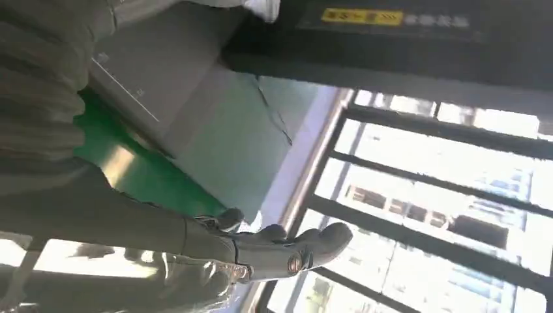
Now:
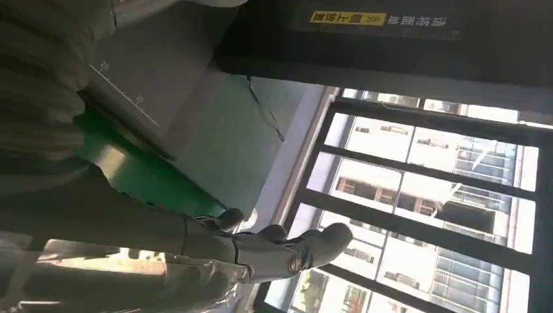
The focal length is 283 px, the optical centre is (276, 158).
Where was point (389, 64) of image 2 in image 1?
[403, 66]
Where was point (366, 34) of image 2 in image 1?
[379, 33]
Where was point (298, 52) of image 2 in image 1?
[308, 51]
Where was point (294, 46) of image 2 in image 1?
[303, 45]
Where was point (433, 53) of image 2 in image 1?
[452, 55]
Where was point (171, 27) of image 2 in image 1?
[177, 21]
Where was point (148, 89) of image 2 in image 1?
[150, 84]
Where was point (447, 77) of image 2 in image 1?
[466, 80]
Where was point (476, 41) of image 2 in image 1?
[499, 43]
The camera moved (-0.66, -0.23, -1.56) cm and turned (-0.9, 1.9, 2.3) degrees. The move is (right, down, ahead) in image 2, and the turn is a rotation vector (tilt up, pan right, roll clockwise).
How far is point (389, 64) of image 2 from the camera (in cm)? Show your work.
In image 1: (403, 66)
Lens distortion: small
With the camera's turn undone = (403, 66) rotated by (0.9, -1.9, -2.3) degrees = (389, 58)
Parallax in y = 58 − 64 = -6 px, too small to triangulate
Depth by eye ≈ 29.5 cm
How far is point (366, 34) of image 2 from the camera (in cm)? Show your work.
In image 1: (379, 33)
Lens distortion: small
With the camera's turn undone = (379, 33) rotated by (0.9, -1.9, -2.3) degrees = (364, 25)
Parallax in y = 25 − 34 = -9 px, too small to triangulate
Depth by eye ≈ 32.2 cm
